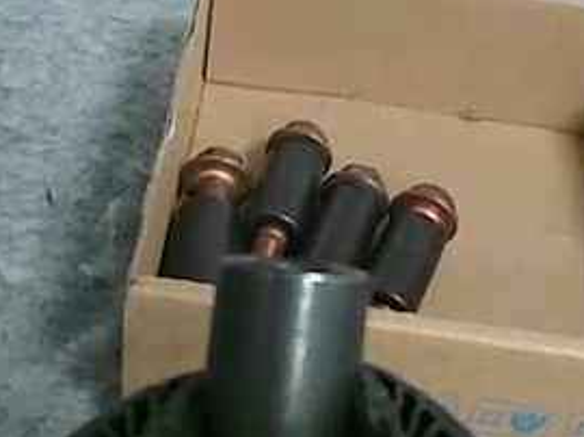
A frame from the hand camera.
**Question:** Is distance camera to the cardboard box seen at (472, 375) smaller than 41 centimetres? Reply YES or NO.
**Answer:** YES

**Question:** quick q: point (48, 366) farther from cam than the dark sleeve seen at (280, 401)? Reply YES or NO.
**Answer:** YES

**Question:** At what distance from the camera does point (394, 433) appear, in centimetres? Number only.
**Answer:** 11.3

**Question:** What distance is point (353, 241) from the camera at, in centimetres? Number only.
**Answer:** 26.3

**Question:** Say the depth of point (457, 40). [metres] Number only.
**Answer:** 0.315

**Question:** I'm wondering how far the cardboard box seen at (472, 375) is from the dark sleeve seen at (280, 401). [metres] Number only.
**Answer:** 0.095

